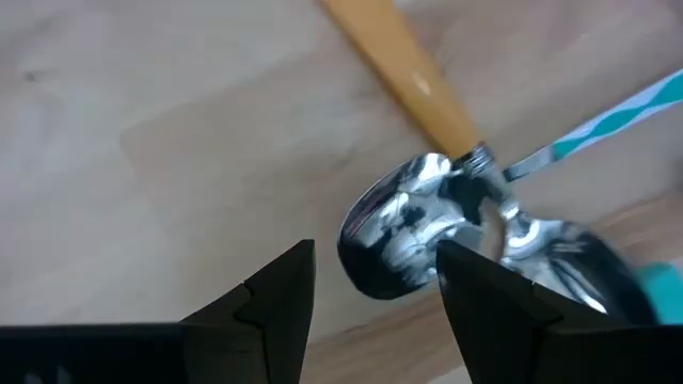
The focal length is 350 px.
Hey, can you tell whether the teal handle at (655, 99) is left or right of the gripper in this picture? right
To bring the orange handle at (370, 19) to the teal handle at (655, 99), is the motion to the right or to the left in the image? right
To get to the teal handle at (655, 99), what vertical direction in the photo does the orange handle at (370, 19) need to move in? down
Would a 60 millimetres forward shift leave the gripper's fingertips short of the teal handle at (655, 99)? no
